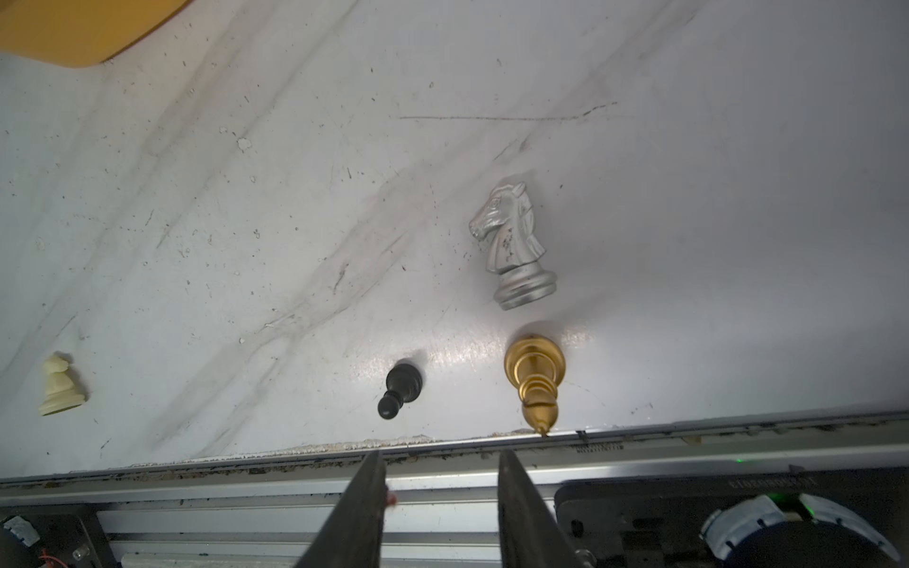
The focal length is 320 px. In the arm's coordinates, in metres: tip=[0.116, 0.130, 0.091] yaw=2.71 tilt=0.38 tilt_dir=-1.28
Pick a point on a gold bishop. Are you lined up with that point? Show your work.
Gold bishop: at (535, 381)
Going straight down, the gripper lands at: (481, 355)
Error right in the image ≈ 0.027 m
Error up in the image ≈ 0.006 m, after correcting for the viewing angle (in raw pixels, the point is below the landing spot)
Image right, in the arm's axes = (cos(yaw), sin(yaw)) = (cos(2.71), sin(2.71)) = (-0.908, 0.418)
Image up, in the arm's axes = (-sin(yaw), cos(yaw)) = (-0.418, -0.908)
Move = error right · image right + error up · image up = 0.027 · (-0.908, 0.418) + 0.006 · (-0.418, -0.908) = (-0.027, 0.006) m
Target = tip + move = (0.116, 0.130) + (-0.027, 0.006) = (0.089, 0.136) m
Length of the move = √((-0.027)² + 0.006²) = 0.028 m
Lined up (within 0.02 m)? 0.028 ≥ 0.02, so no
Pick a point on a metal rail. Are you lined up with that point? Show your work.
Metal rail: at (196, 486)
Going straight down, the gripper lands at: (481, 355)
Error right in the image ≈ -0.222 m
Error up in the image ≈ -0.129 m
Image right, in the arm's axes = (cos(yaw), sin(yaw)) = (cos(2.71), sin(2.71)) = (-0.908, 0.418)
Image up, in the arm's axes = (-sin(yaw), cos(yaw)) = (-0.418, -0.908)
Move = error right · image right + error up · image up = -0.222 · (-0.908, 0.418) + (-0.129) · (-0.418, -0.908) = (0.255, 0.024) m
Target = tip + move = (0.116, 0.130) + (0.255, 0.024) = (0.371, 0.154) m
Length of the move = √(0.255² + 0.024²) = 0.256 m
Lined up (within 0.02 m)? 0.256 ≥ 0.02, so no
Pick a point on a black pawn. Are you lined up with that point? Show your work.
Black pawn: at (400, 388)
Going straight down, the gripper lands at: (481, 355)
Error right in the image ≈ -0.042 m
Error up in the image ≈ -0.017 m
Image right, in the arm's axes = (cos(yaw), sin(yaw)) = (cos(2.71), sin(2.71)) = (-0.908, 0.418)
Image up, in the arm's axes = (-sin(yaw), cos(yaw)) = (-0.418, -0.908)
Move = error right · image right + error up · image up = -0.042 · (-0.908, 0.418) + (-0.017) · (-0.418, -0.908) = (0.045, -0.002) m
Target = tip + move = (0.116, 0.130) + (0.045, -0.002) = (0.161, 0.128) m
Length of the move = √(0.045² + (-0.002)²) = 0.045 m
Lined up (within 0.02 m)? 0.045 ≥ 0.02, so no
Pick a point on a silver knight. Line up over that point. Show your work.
Silver knight: at (514, 246)
Going straight down, the gripper lands at: (481, 355)
Error right in the image ≈ 0.015 m
Error up in the image ≈ 0.056 m
Image right, in the arm's axes = (cos(yaw), sin(yaw)) = (cos(2.71), sin(2.71)) = (-0.908, 0.418)
Image up, in the arm's axes = (-sin(yaw), cos(yaw)) = (-0.418, -0.908)
Move = error right · image right + error up · image up = 0.015 · (-0.908, 0.418) + 0.056 · (-0.418, -0.908) = (-0.037, -0.045) m
Target = tip + move = (0.116, 0.130) + (-0.037, -0.045) = (0.079, 0.085) m
Length of the move = √((-0.037)² + (-0.045)²) = 0.058 m
Lined up before moving (within 0.02 m)? 0.058 ≥ 0.02, so no
